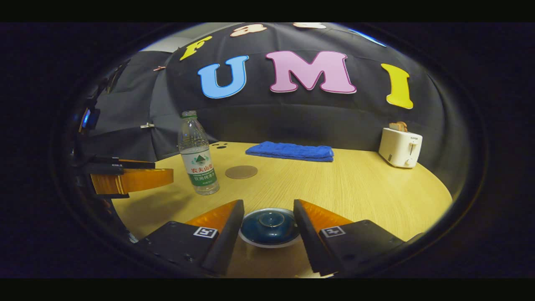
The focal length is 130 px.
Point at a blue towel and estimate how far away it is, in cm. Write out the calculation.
Pixel: (285, 151)
Edges: (249, 148), (333, 154)
Span in the image = sqrt((333 - 249)**2 + (154 - 148)**2) = 84 px
Physical span ~ 36.7 cm
Depth = focal length * physical span / span in the image = 130 * 36.7 / 84 = 56.8 cm
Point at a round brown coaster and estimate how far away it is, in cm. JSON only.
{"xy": [242, 172], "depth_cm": 42.5}
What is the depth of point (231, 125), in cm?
72.3
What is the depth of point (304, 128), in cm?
61.2
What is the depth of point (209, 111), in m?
0.71
